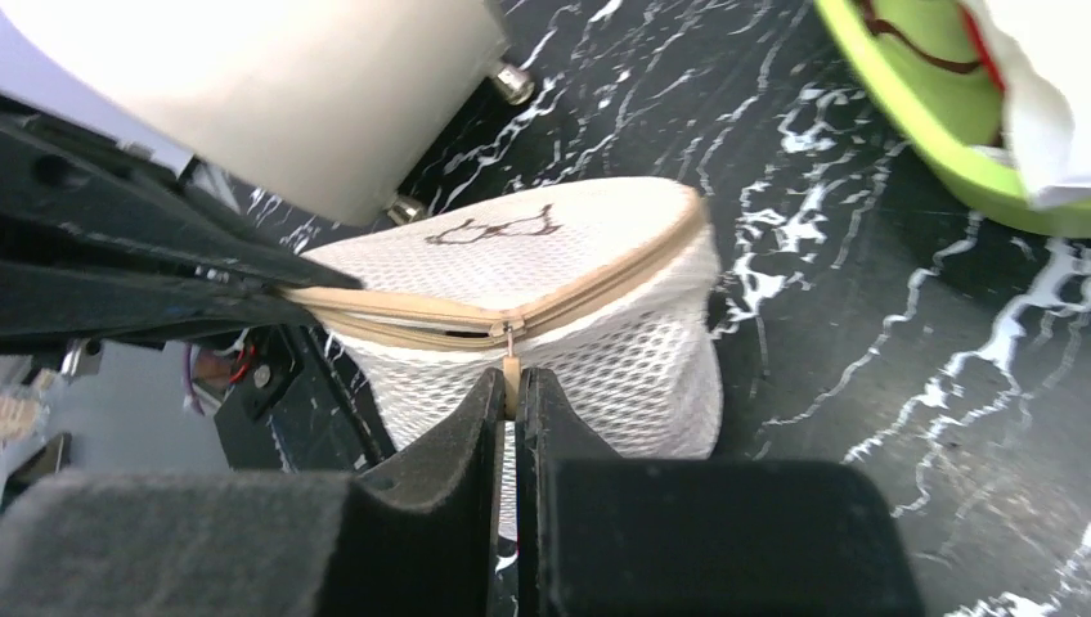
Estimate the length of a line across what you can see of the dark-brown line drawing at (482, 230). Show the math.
True span ≈ 4.4 cm
Edge pixels: (426, 241), (550, 219)
Span in pixels = √((550 - 426)² + (241 - 219)²) = 126 px
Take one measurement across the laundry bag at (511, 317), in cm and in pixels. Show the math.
True span ≈ 11.7 cm
Edge pixels: (317, 317), (704, 317)
Span in pixels = 704 - 317 = 387 px
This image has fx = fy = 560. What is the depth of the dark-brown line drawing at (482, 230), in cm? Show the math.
Depth = focal length × true span / span in pixels = 560 × 4.4 / 126 = 19.6 cm
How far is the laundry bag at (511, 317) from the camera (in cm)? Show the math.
Depth = focal length × true span / span in pixels = 560 × 11.7 / 387 = 16.9 cm
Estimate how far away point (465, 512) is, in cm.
6.7
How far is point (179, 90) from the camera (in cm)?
27.1
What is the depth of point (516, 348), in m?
0.144
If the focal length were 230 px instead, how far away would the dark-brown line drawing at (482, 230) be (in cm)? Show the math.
Depth = focal length × true span / span in pixels = 230 × 4.4 / 126 = 8.0 cm
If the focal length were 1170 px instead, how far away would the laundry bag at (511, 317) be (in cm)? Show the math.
Depth = focal length × true span / span in pixels = 1170 × 11.7 / 387 = 35.4 cm
